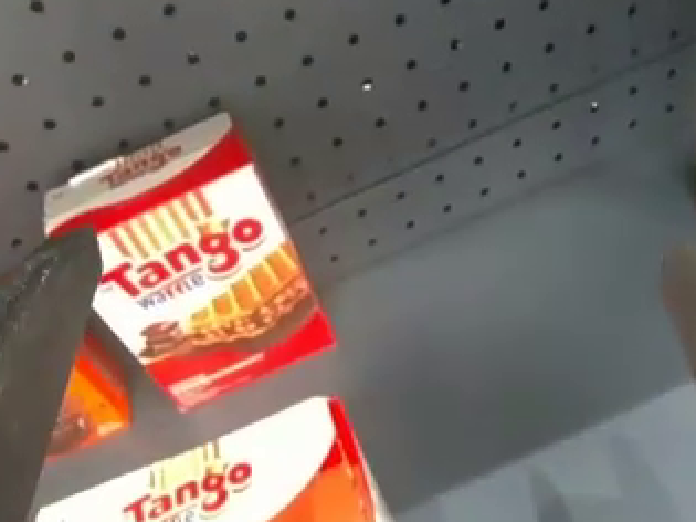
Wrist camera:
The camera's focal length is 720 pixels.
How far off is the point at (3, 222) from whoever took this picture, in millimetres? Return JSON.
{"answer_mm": 361}
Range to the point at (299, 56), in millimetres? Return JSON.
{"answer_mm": 361}
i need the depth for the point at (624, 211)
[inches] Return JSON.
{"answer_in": 16.9}
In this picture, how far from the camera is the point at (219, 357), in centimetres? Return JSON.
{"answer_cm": 39.1}
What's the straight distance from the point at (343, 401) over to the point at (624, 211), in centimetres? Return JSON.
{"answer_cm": 19.9}
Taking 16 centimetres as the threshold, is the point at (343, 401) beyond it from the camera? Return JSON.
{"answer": true}
